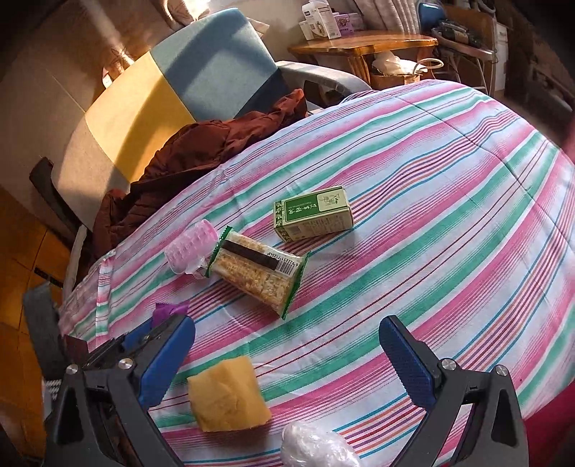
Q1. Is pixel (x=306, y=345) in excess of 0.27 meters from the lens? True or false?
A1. False

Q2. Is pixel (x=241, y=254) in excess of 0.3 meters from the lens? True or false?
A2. False

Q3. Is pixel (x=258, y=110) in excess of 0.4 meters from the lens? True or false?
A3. True

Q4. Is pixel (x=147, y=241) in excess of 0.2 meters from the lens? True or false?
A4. True

